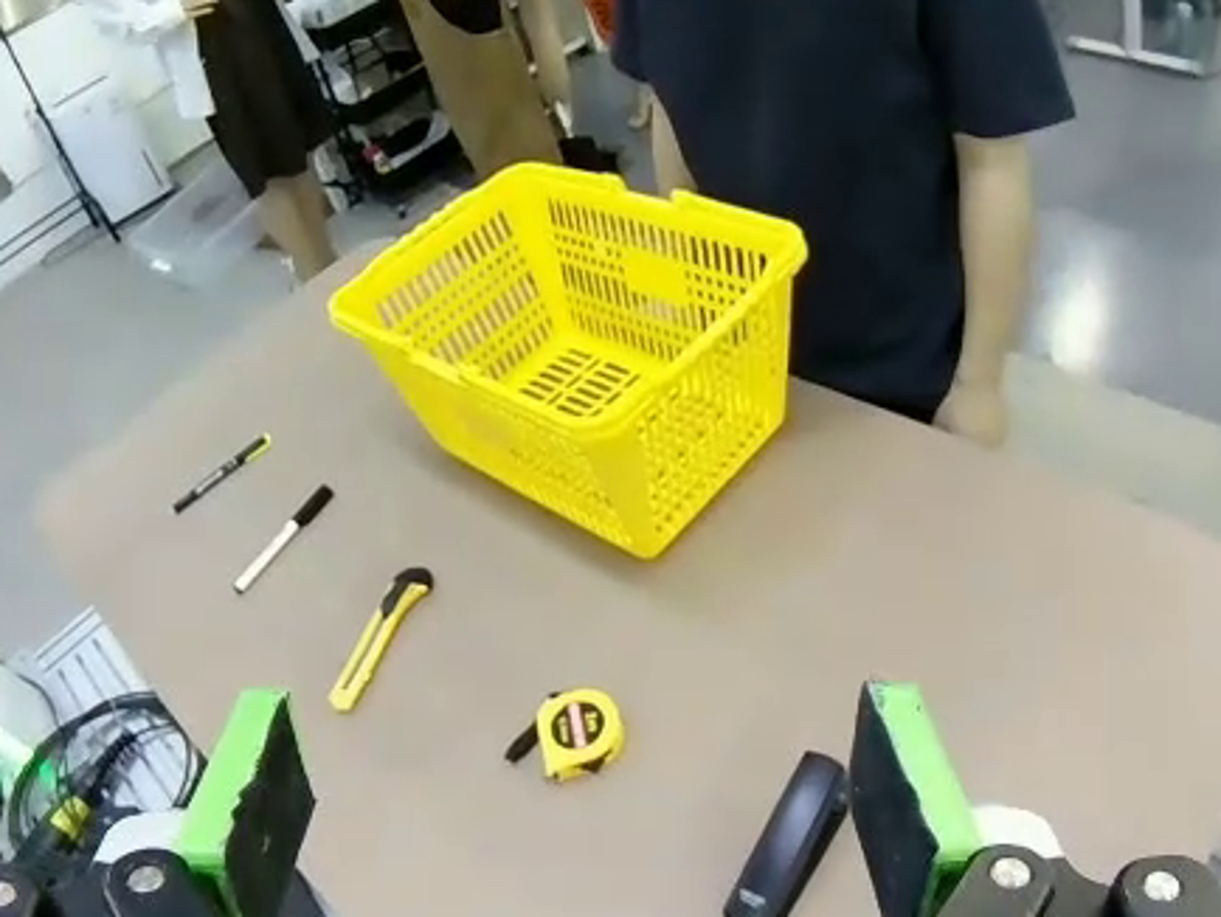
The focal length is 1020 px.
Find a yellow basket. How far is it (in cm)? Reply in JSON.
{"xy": [578, 330], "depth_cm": 103.6}
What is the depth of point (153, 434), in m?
1.16
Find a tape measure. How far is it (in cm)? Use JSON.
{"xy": [578, 732], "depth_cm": 68.1}
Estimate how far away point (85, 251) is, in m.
4.04
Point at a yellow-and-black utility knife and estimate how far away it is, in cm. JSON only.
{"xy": [414, 583], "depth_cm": 84.7}
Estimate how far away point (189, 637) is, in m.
0.88
